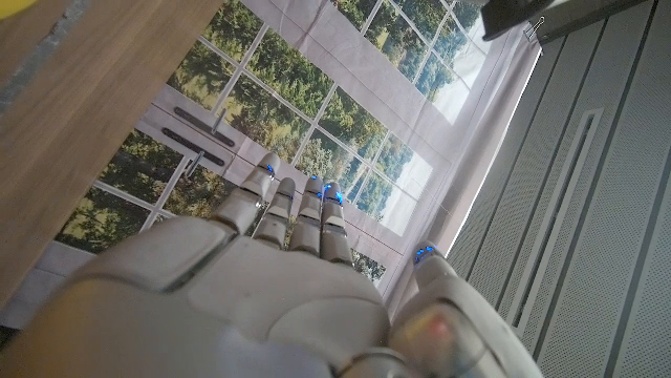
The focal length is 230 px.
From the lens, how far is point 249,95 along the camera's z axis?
534mm

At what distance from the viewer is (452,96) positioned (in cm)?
76.2

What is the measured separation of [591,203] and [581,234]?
0.506 feet

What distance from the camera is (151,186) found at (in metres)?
0.474

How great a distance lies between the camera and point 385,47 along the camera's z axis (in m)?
0.657

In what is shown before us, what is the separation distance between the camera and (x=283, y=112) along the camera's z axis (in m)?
0.568

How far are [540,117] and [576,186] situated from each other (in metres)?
0.533

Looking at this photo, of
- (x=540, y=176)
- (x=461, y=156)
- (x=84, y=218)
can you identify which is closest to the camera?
(x=84, y=218)

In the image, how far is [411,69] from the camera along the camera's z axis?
69.5 cm

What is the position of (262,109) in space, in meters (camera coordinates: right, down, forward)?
(-0.180, -0.189, 0.548)

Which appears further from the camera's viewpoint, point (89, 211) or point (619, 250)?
point (619, 250)

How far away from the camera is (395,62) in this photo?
674mm

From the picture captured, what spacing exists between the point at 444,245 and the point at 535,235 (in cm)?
78.7

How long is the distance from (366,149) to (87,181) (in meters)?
0.583

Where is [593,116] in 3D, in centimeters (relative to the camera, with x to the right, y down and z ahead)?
(137.9, -40.7, 127.4)

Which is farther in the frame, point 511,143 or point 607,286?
point 511,143

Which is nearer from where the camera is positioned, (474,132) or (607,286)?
(474,132)

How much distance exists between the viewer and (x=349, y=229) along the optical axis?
66.6 cm

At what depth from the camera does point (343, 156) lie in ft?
2.090

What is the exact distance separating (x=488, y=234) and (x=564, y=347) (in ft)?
1.844

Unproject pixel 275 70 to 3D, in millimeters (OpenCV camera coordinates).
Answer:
(-151, -275, 553)

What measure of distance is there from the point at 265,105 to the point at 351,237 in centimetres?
38.9

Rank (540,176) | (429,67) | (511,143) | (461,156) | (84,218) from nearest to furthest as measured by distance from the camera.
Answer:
1. (84,218)
2. (429,67)
3. (461,156)
4. (540,176)
5. (511,143)
